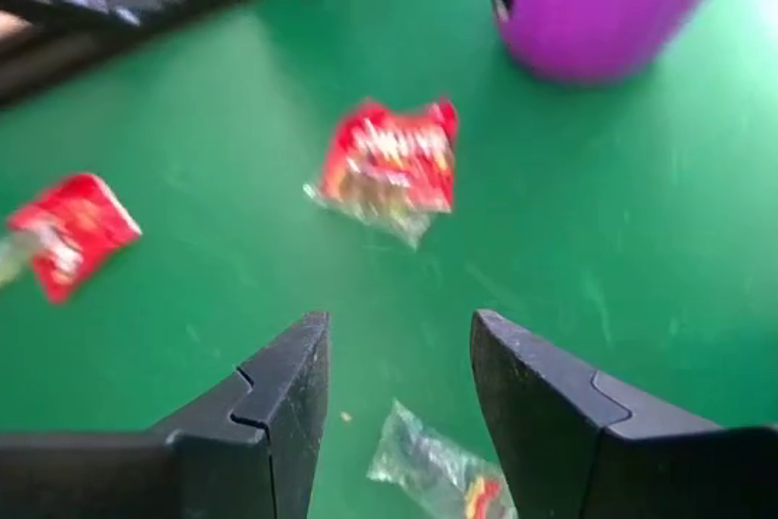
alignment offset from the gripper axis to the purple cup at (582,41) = 11 centimetres right / 8 centimetres up
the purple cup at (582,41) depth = 25 centimetres
